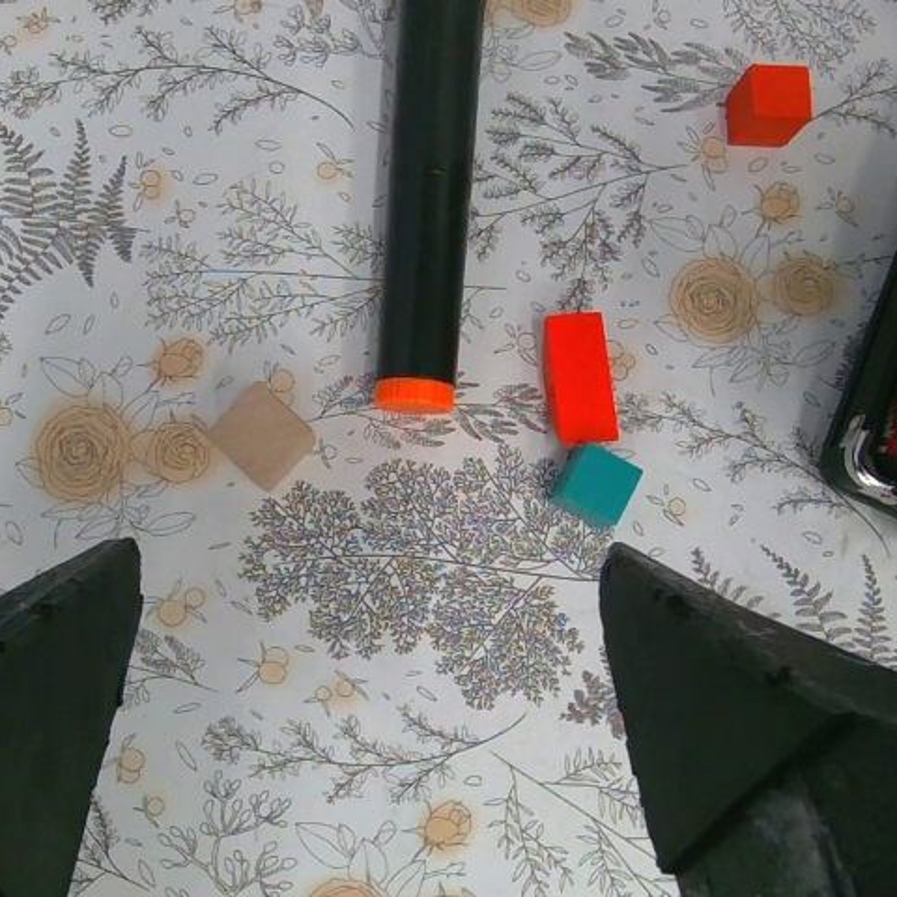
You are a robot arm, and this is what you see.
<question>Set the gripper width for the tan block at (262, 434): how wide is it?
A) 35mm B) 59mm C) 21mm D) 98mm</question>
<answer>A</answer>
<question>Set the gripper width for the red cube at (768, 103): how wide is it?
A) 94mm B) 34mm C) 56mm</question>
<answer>B</answer>
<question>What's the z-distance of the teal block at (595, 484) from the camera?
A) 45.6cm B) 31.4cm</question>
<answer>B</answer>
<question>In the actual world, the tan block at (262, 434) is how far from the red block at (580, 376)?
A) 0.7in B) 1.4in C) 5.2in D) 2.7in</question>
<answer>C</answer>
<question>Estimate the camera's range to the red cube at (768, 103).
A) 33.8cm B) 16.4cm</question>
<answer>A</answer>
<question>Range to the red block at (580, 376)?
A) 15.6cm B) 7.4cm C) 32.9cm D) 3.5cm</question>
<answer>C</answer>
